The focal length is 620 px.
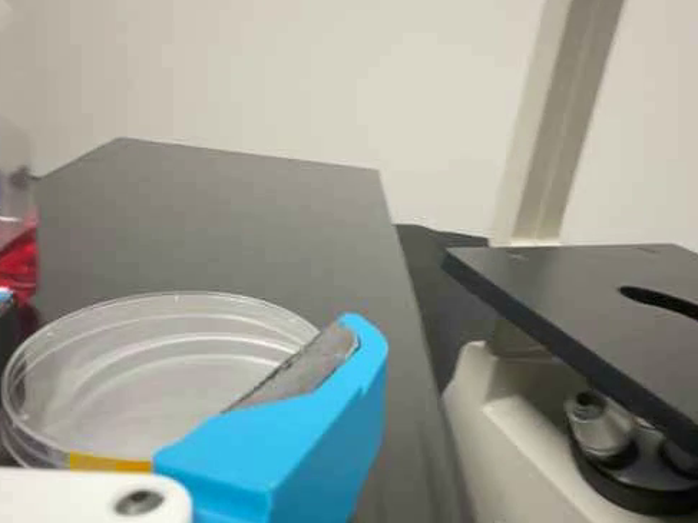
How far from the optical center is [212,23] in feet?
3.238

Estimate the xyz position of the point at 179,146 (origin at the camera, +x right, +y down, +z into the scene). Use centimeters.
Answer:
(-16.0, -10.9, 60.3)

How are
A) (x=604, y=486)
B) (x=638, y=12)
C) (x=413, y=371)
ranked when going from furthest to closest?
(x=638, y=12) → (x=604, y=486) → (x=413, y=371)

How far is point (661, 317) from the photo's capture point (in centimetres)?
28.3

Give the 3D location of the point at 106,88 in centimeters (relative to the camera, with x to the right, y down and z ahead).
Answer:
(-38.9, -27.9, 103.3)

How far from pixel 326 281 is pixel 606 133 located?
0.851m

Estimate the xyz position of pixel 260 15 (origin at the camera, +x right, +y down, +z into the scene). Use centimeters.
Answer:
(-13.6, -37.9, 97.8)

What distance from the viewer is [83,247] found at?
0.338 meters

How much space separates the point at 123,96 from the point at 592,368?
969mm

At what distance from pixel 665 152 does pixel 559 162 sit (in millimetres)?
774

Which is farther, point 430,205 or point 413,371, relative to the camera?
point 430,205

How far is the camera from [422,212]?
3.564ft

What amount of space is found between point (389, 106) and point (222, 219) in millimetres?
667

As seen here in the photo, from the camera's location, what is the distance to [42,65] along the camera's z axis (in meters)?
1.029

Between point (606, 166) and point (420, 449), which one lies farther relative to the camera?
point (606, 166)

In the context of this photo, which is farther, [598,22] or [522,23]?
[522,23]

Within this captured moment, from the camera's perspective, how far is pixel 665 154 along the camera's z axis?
3.392 ft

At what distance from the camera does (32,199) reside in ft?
0.868

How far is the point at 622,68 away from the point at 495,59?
205mm

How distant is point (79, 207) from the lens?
15.75 inches

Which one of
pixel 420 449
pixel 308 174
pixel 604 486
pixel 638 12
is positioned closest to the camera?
pixel 420 449

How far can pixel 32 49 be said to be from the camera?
1.020 metres

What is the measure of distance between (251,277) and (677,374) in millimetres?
202
